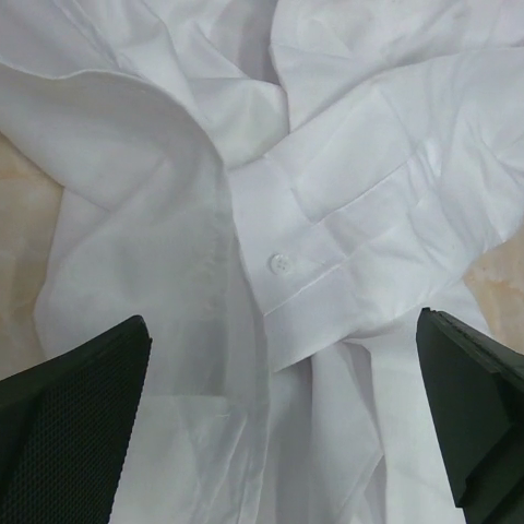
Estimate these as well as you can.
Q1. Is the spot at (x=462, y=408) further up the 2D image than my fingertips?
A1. no

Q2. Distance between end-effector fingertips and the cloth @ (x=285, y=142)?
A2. 4.9 inches

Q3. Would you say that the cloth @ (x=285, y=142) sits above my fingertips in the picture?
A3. yes

